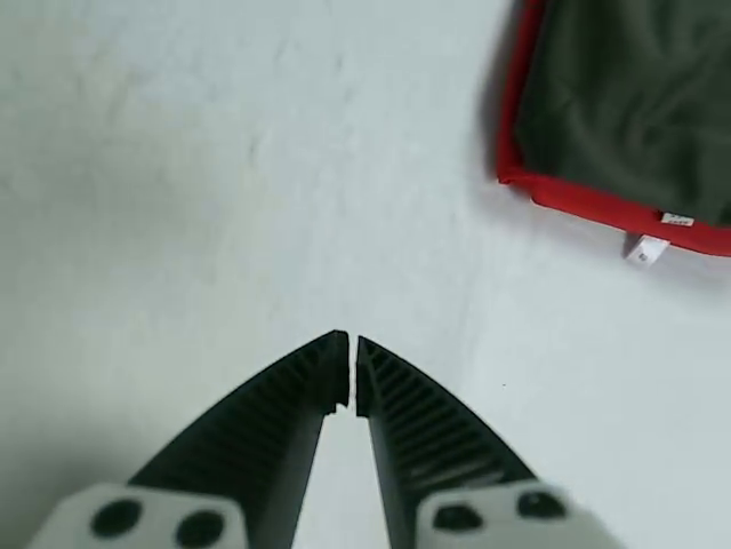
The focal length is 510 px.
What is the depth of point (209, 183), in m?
0.23
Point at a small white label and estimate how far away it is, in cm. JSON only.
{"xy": [648, 248], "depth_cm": 26.6}
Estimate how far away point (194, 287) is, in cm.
23.0
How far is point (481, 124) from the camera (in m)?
0.26
